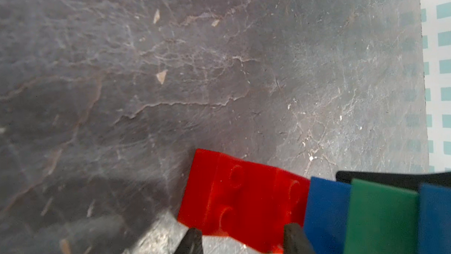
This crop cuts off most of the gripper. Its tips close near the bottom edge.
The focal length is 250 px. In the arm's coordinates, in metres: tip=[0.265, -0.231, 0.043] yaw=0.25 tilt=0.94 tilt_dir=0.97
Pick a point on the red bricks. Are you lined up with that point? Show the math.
Red bricks: at (240, 196)
Spot straight below the gripper: (217, 231)
Offset right in the picture ≈ 0.011 m
Offset up in the picture ≈ 0.012 m
Picture right, in the arm's axes = (cos(yaw), sin(yaw)) = (cos(0.25), sin(0.25)) = (0.969, 0.247)
Picture up, in the arm's axes = (-sin(yaw), cos(yaw)) = (-0.247, 0.969)
Move = offset right × picture right + offset up × picture up = 0.011 × (0.969, 0.247) + 0.012 × (-0.247, 0.969) = (0.008, 0.014) m
New position = tip + move = (0.265, -0.231) + (0.008, 0.014) = (0.273, -0.217) m
Length of the move = √(0.008² + 0.014²) = 0.016 m
Lined up (within 0.02 m)? 0.016 < 0.02, so yes
